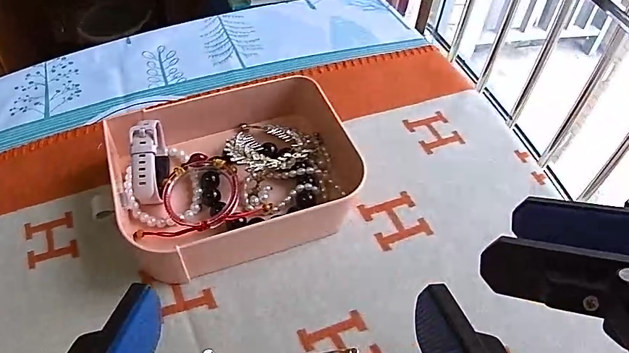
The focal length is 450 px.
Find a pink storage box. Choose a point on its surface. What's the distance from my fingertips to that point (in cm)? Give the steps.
Where the fingertips would meet: pixel (281, 294), depth ≈ 13.1 cm
Pink storage box: pixel (203, 123), depth ≈ 37.1 cm
Forward = object depth − fingertip depth = 37.1 − 13.1 = 24.0 cm
Right of the fingertips ≈ -6.7 cm
Down from the fingertips ≈ -8.1 cm
Distance = √(forward² + right² + down²) = √(24.0² + (-6.7)² + (-8.1)²) = 26.2 cm
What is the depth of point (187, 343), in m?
0.278
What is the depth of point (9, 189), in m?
0.345
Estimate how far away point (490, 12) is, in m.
0.888
